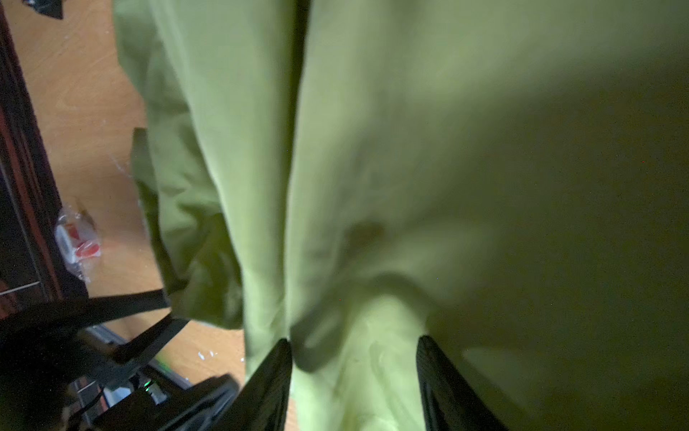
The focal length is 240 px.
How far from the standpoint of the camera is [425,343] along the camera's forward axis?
0.084 m

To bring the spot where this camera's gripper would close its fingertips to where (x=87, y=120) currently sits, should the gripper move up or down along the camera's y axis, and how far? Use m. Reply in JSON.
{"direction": "up", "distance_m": 0.157}

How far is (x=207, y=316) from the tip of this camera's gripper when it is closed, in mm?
92

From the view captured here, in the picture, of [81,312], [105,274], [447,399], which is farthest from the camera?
[105,274]

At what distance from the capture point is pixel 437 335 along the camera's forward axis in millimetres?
96

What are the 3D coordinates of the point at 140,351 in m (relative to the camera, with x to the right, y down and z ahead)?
(-0.135, 0.083, 0.153)

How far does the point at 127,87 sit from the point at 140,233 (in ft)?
0.502

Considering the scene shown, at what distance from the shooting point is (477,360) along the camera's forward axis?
0.302ft

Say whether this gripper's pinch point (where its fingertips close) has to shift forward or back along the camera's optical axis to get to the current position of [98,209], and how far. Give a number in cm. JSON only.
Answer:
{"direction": "forward", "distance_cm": 24.2}

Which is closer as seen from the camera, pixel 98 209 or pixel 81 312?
pixel 81 312

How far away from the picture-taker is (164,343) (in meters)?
0.159

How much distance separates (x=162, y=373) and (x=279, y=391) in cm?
38.5

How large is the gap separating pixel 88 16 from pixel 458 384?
0.414 m

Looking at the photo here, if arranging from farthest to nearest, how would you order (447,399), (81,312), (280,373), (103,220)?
(103,220) → (81,312) → (280,373) → (447,399)

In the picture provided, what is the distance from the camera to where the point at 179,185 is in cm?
13.9

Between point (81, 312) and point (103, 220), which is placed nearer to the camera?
point (81, 312)

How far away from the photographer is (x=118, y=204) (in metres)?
0.301

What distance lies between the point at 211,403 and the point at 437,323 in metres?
0.105

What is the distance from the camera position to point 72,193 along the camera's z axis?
0.372 m

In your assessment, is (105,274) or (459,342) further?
(105,274)

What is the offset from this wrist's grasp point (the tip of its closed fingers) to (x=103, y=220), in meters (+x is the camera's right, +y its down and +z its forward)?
(-0.347, -0.041, 0.242)

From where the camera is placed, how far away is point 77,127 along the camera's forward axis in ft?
1.025

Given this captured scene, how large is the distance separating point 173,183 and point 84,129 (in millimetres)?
297

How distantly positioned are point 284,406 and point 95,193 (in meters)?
0.415

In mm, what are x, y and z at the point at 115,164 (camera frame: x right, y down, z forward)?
(-279, -54, 283)

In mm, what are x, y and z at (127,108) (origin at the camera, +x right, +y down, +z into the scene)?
(-228, -99, 244)

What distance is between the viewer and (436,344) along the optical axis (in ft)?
0.274
